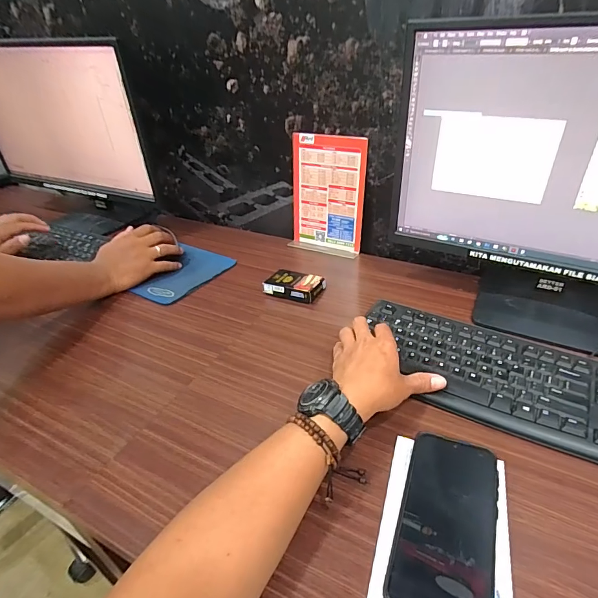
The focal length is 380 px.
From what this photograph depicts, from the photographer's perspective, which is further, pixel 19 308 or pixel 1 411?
pixel 19 308

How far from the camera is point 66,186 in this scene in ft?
3.203

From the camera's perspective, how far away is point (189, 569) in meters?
0.253

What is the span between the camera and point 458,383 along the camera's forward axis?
0.433 metres

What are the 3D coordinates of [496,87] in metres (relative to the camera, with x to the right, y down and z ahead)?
(0.241, -0.254, 0.454)

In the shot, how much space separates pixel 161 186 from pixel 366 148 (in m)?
0.548

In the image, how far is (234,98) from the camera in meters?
0.771

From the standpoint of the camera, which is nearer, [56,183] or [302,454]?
[302,454]

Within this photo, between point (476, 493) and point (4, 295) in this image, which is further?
point (4, 295)

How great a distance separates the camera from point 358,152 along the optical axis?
27.02 inches

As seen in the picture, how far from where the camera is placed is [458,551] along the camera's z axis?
0.293 m

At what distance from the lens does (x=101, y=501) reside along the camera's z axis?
0.371 m

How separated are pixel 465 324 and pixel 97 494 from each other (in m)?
0.479

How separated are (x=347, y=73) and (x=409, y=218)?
0.873 feet

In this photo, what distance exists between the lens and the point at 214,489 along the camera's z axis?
304 millimetres

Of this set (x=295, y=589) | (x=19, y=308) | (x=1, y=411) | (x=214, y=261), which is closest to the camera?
(x=295, y=589)

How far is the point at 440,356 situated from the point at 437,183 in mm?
251

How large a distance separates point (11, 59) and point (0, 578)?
1.256 meters

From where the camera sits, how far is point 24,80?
0.870 meters

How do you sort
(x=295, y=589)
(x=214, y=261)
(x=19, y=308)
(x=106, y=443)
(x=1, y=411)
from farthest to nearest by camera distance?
(x=214, y=261), (x=19, y=308), (x=1, y=411), (x=106, y=443), (x=295, y=589)

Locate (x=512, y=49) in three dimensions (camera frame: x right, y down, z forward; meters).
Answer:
(0.246, -0.284, 0.429)

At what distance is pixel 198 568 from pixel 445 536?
0.652 feet

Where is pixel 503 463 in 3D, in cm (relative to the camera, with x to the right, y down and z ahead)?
(20.5, 16.5, 35.9)
